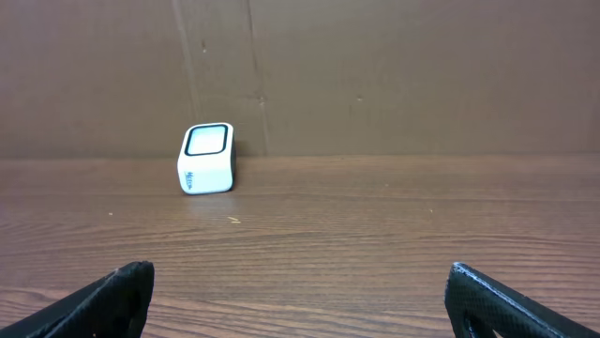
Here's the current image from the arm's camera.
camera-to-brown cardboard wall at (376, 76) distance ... 567 millimeters
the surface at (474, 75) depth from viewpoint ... 541 millimeters
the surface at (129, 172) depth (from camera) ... 640 millimeters
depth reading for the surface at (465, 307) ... 84 millimeters
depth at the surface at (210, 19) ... 566 millimeters
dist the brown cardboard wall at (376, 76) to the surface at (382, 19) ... 97 millimeters
